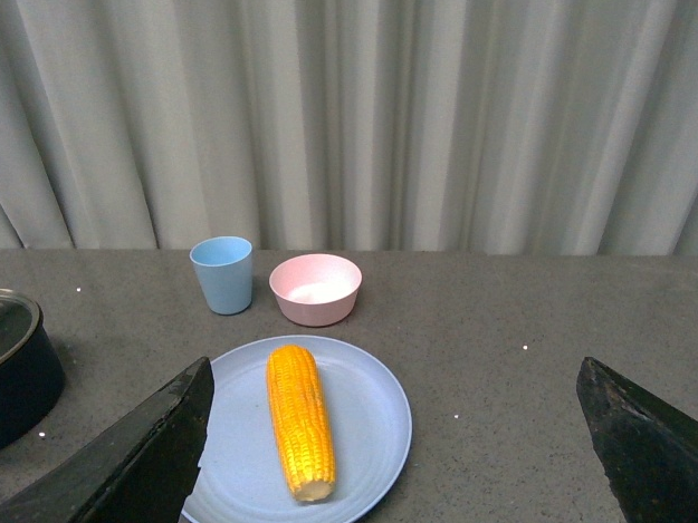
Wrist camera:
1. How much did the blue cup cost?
I can't tell the cup's price from the photo.
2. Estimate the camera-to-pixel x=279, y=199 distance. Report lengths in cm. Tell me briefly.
Pixel x=279, y=199 sits about 71 cm away.
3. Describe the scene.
A yellow ear of corn lies on a pale blue plate on a dark grey speckled surface, with a blue cup and a pink bowl behind it. A dark pot with a lid is partly visible at the left edge, and light grey curtains hang in the background. Two black gripper fingers reach in from the lower left and right.
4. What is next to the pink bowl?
A blue cup is next to the pink bowl, on its left.
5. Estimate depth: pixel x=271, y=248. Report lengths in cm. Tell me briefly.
The camera is 77 cm from pixel x=271, y=248.
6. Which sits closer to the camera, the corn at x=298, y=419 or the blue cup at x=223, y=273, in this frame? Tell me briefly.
The corn, I think.
